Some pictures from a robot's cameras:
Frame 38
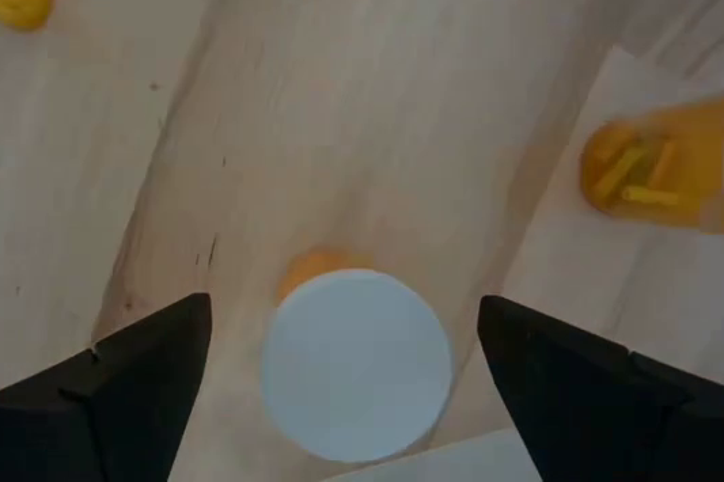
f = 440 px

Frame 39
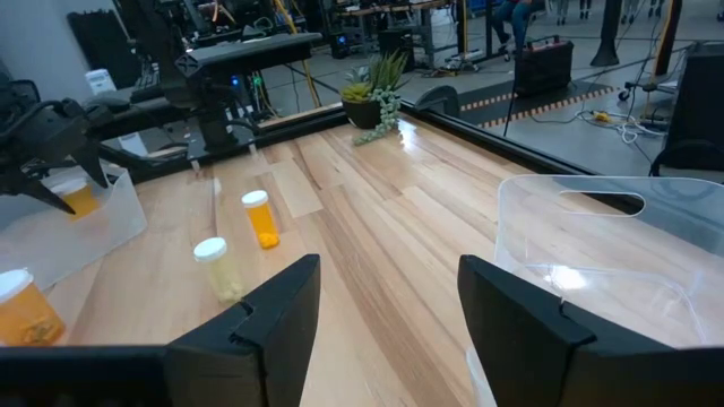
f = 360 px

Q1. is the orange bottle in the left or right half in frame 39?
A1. Left

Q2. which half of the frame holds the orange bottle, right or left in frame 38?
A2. Right

